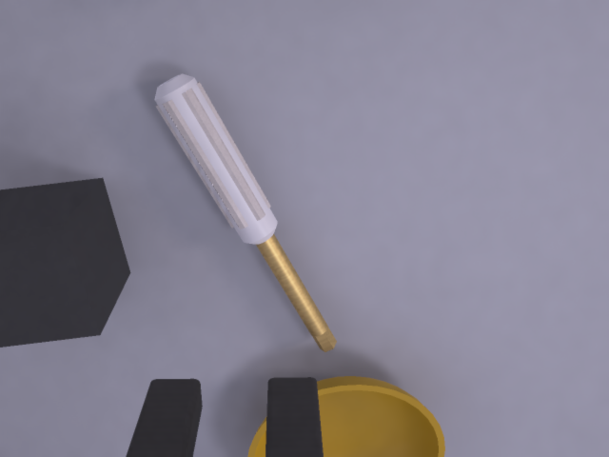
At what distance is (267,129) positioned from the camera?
18.8 cm

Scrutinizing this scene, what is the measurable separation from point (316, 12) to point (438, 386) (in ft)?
0.588

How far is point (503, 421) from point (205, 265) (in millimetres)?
174

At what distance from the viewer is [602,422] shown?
0.872ft

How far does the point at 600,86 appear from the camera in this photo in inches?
7.44

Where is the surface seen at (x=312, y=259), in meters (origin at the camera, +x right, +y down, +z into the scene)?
(0.003, 0.013, 0.213)

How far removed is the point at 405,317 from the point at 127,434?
0.484ft

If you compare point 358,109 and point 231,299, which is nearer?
point 358,109

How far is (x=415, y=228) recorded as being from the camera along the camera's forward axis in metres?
0.209

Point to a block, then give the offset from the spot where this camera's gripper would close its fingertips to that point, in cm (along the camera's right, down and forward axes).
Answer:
[58,262], offset (-6.2, -2.5, 5.0)

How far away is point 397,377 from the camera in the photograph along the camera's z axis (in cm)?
24.4

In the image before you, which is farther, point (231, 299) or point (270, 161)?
point (231, 299)

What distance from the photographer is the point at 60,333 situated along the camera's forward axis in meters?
0.171

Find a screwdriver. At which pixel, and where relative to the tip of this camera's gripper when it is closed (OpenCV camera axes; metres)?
(234, 188), offset (-0.010, -0.050, 0.071)

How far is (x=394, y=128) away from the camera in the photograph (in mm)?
191

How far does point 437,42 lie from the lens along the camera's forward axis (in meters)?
0.178

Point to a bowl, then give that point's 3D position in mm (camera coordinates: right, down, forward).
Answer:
(369, 422), at (32, 96, 249)

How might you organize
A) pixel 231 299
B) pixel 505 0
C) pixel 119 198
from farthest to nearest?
pixel 231 299, pixel 119 198, pixel 505 0

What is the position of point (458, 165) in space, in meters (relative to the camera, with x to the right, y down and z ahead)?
(0.060, -0.025, 0.199)

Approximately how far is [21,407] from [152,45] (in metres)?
0.179
